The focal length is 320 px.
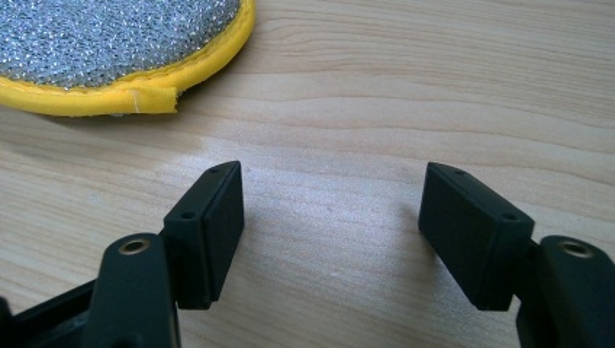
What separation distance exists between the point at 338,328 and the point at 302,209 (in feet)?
0.13

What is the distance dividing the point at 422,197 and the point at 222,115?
0.274ft

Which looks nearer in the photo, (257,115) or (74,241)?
(74,241)

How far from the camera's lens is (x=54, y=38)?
0.360 ft

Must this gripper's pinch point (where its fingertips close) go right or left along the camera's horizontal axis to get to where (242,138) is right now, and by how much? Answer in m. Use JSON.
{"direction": "left", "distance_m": 0.034}

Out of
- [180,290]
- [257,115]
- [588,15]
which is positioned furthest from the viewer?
[588,15]

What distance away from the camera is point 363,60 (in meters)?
0.15

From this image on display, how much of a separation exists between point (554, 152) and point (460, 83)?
0.152 feet

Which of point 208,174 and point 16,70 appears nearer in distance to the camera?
point 208,174

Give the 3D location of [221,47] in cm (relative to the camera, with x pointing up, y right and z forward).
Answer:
(5.0, -3.4, 12.4)

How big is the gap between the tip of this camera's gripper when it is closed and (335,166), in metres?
0.01

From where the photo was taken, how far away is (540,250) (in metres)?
0.06

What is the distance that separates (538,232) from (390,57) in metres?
0.09

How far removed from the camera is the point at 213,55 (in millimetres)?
122

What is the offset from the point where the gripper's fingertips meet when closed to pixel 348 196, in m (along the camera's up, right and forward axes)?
(-0.002, 0.006, 0.000)

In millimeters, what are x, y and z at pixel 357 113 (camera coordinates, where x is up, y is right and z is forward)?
(25, 21, 130)

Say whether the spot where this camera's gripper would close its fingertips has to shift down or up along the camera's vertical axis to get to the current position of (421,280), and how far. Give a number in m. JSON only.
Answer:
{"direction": "down", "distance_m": 0.027}

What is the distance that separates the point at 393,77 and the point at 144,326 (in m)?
0.13

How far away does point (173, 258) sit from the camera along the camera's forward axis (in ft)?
0.21

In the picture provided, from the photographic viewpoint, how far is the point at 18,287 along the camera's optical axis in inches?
3.78

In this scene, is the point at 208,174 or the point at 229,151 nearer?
the point at 208,174

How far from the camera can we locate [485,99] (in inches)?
5.32

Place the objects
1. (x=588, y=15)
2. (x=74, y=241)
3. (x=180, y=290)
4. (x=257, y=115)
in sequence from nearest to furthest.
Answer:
(x=180, y=290)
(x=74, y=241)
(x=257, y=115)
(x=588, y=15)

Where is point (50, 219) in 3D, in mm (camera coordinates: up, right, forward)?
(-16, -88, 107)

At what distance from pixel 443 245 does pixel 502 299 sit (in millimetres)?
18

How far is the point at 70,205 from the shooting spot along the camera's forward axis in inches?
4.30

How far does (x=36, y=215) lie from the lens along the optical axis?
0.352 ft
